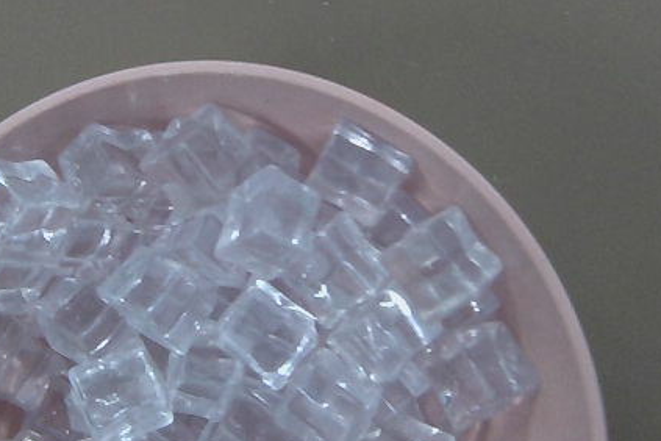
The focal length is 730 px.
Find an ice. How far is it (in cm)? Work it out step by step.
Location: (266, 330)
Endpoints: (233, 302), (301, 360)
Span in the image = √((301 − 233)² + (360 − 302)²) = 89 px
Actual span ≈ 2.7 cm
Depth = focal length × actual span / span in the image = 730 × 2.7 / 89 = 22.1 cm
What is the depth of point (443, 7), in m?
0.287
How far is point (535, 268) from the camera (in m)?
0.184
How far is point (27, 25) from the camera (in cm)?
29.7
